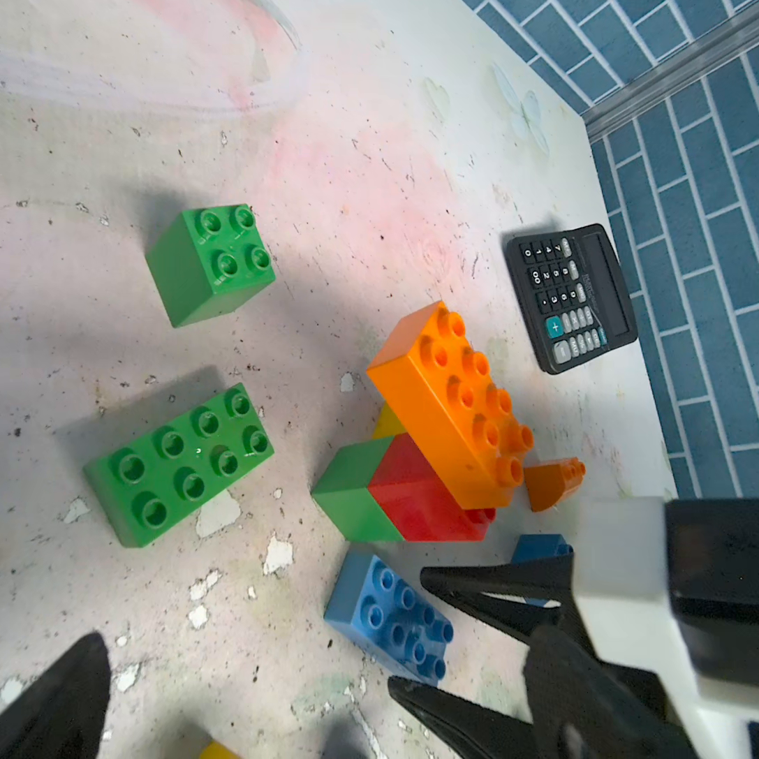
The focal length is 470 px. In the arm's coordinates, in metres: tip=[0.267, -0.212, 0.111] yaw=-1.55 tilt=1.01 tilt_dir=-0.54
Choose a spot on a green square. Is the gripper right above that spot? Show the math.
Green square: at (211, 261)
Going straight down, the gripper lands at: (136, 597)
Error right in the image ~ 0.000 m
Error up in the image ~ 0.110 m
Image right, in the arm's axes = (cos(yaw), sin(yaw)) = (cos(-1.55), sin(-1.55)) = (0.021, -1.000)
Image up, in the arm's axes = (-sin(yaw), cos(yaw)) = (1.000, 0.021)
Move = error right * image right + error up * image up = 0.000 * (0.021, -1.000) + 0.110 * (1.000, 0.021) = (0.110, 0.002) m
Goal = tip + move = (0.267, -0.212) + (0.110, 0.002) = (0.377, -0.210) m
Length of the move = sqrt(0.110**2 + 0.002**2) = 0.110 m
Lined up (within 0.02 m)? 0.110 >= 0.02, so no
